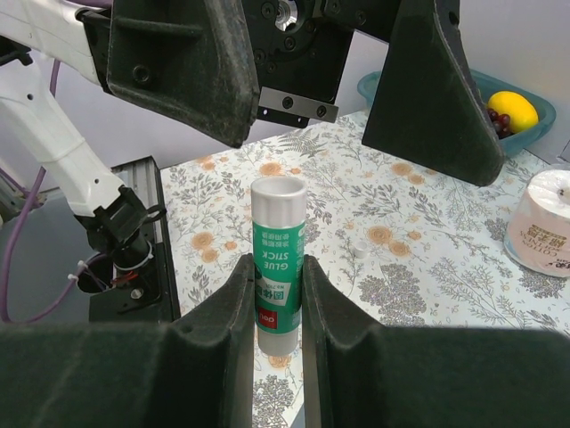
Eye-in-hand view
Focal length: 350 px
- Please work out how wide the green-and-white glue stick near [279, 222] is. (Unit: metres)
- roughly 0.017 metres
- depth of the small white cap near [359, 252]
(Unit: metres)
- I'd say 0.546 metres.
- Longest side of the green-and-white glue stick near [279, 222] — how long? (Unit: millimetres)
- Around 69 millimetres long.
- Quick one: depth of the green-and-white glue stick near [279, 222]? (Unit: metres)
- 0.118 metres.
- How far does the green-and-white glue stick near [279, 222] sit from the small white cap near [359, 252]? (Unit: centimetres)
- Close to 44.7 centimetres.
